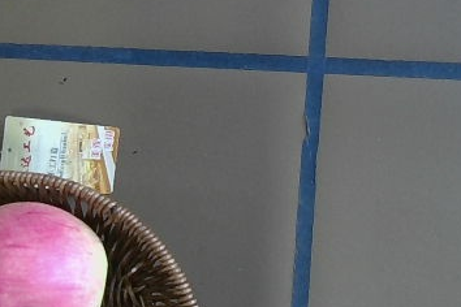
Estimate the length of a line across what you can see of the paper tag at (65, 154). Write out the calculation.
True size: about 7.2 cm
Edges: (1, 146), (116, 161)
Size in pixels = sqrt((116 - 1)^2 + (161 - 146)^2) = 116 px
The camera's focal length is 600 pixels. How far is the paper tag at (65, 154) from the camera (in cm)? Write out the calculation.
Distance from the camera = focal length * true size / size in pixels = 600 * 7.2 / 116 = 37.2 cm
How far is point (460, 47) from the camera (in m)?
0.35
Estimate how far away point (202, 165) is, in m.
0.37
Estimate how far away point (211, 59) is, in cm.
37.1
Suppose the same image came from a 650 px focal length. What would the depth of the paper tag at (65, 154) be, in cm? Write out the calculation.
Distance from the camera = focal length * true size / size in pixels = 650 * 7.2 / 116 = 40.3 cm
